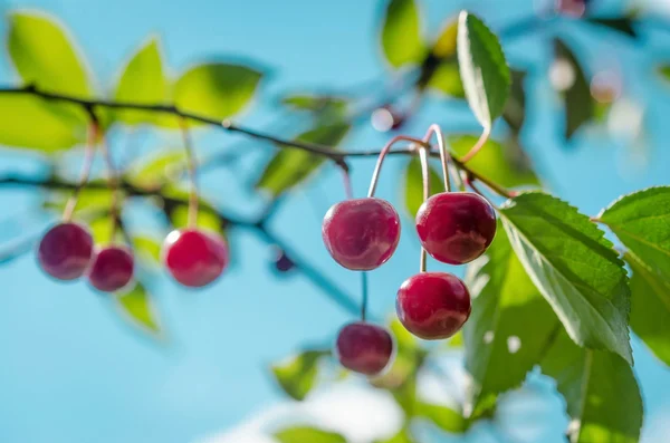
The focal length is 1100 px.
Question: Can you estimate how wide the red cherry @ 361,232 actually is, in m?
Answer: 0.019 m

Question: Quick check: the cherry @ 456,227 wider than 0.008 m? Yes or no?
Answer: yes

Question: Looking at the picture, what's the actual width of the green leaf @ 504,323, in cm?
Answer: 2.4 cm

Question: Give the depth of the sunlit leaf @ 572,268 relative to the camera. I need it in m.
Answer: 0.258 m

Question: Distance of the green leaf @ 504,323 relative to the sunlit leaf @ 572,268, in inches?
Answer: 1.6 in

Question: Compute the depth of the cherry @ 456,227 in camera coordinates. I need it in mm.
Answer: 256 mm

